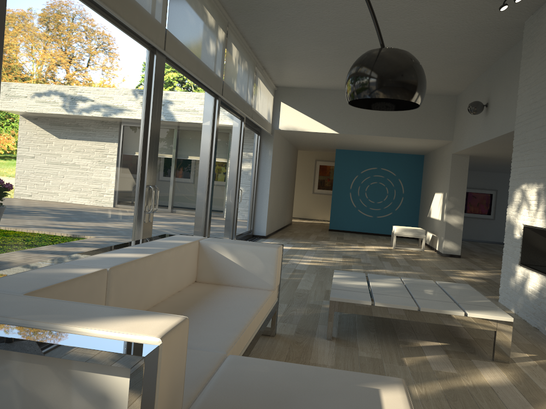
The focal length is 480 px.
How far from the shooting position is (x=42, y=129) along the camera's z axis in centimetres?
262

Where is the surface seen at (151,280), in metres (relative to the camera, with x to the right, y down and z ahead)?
(-0.62, 0.38, 2.46)

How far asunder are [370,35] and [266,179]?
4.20 metres

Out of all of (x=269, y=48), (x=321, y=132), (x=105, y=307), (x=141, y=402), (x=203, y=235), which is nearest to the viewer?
(x=141, y=402)

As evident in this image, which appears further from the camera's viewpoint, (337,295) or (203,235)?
(203,235)

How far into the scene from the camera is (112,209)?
3.51 meters

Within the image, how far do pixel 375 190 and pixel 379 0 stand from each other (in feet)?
26.8

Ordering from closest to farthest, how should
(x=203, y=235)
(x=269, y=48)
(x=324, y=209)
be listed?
(x=203, y=235) → (x=269, y=48) → (x=324, y=209)

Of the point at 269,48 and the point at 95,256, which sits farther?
the point at 269,48

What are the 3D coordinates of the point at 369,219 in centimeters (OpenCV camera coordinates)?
(254, 40, 1281)

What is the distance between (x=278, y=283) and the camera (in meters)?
3.31

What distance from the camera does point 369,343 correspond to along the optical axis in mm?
3446

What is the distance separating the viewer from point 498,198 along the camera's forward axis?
1333 cm

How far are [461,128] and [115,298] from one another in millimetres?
7847

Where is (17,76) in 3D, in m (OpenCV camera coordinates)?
(-1.27, -0.64, 2.39)

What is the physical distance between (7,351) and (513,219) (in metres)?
4.98

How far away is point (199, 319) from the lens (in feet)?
7.76

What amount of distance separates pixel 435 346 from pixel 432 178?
26.6 feet

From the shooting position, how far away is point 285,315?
3.99 m

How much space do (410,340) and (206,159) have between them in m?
3.17

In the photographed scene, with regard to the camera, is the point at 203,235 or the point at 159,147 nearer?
the point at 159,147

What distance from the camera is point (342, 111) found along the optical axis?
9.45 metres

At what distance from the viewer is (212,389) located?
159 cm
